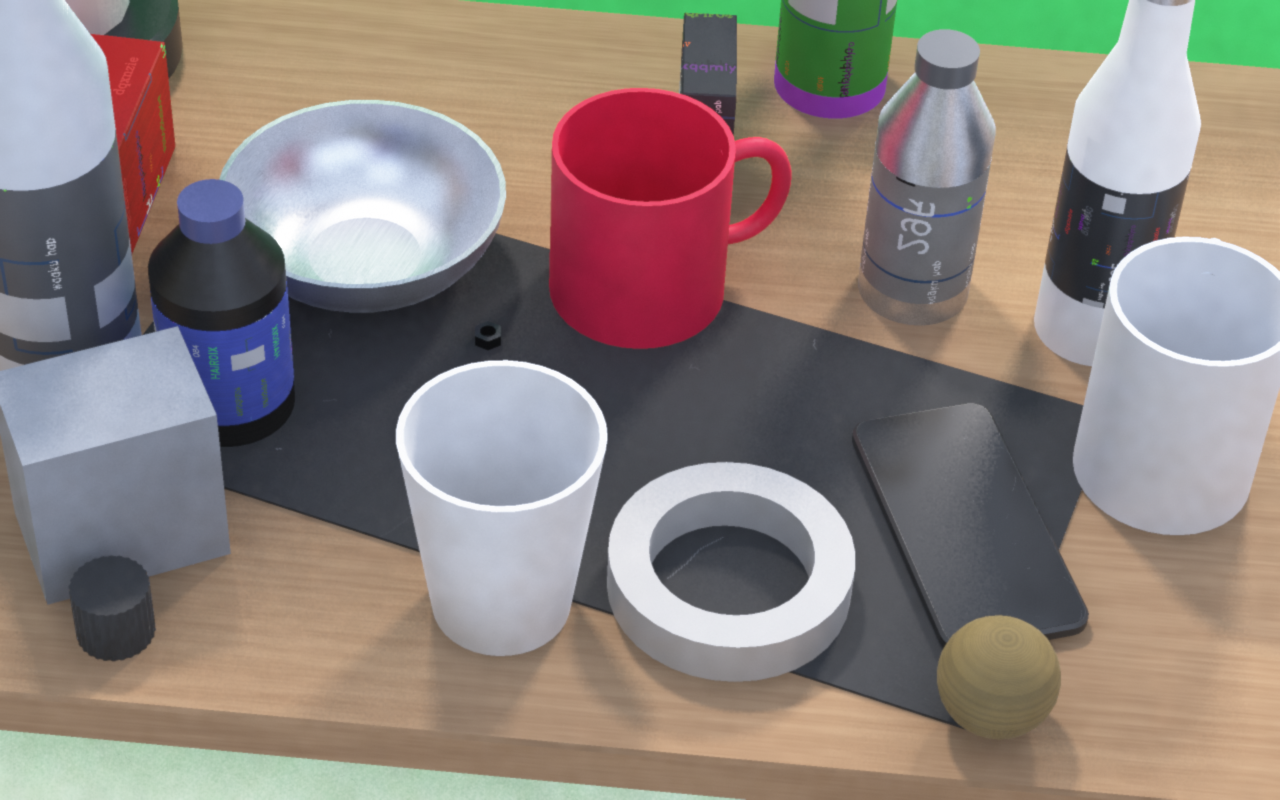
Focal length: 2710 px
the point at column 191, row 557 distance from lens: 1.25 m
distance camera to the block at column 114, row 459: 1.19 m
the mug at column 1172, row 408 z-depth: 1.23 m
depth to the bottle at column 228, row 309: 1.24 m
larger camera distance the point at column 51, row 550 or the point at column 400, row 250: the point at column 400, row 250
